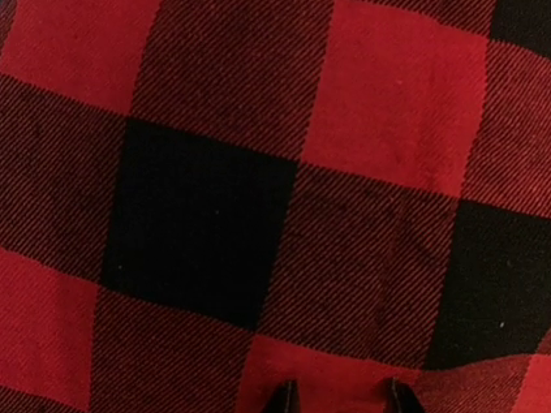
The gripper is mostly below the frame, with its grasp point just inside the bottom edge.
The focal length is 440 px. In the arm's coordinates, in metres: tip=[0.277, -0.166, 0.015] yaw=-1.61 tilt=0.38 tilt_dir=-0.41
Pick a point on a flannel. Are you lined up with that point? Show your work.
Flannel: pixel (335, 124)
Going straight down, the gripper lands at: (339, 390)
Gap right in the image ~ 0.000 m
Gap up in the image ~ 0.064 m
Image right, in the arm's axes = (cos(yaw), sin(yaw)) = (cos(-1.61), sin(-1.61)) = (-0.039, -0.999)
Image up, in the arm's axes = (-sin(yaw), cos(yaw)) = (0.999, -0.039)
Move = gap right * image right + gap up * image up = 0.000 * (-0.039, -0.999) + 0.064 * (0.999, -0.039) = (0.064, -0.002) m
Goal = tip + move = (0.277, -0.166) + (0.064, -0.002) = (0.341, -0.168) m
Distance to move = sqrt(0.064**2 + (-0.002)**2) = 0.064 m
Lined up (within 0.02 m)? 0.064 >= 0.02, so no
